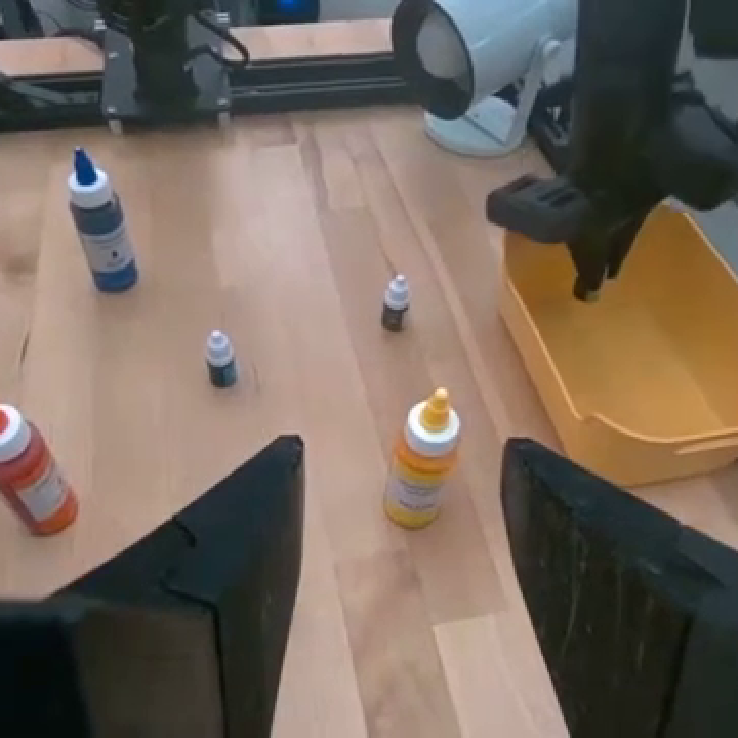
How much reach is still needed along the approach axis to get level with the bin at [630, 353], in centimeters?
37.6 centimeters

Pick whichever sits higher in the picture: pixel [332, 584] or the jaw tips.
the jaw tips

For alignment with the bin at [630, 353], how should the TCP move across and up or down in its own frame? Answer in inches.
8.1 inches to the right; 4.5 inches down

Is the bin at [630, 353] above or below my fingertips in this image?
above

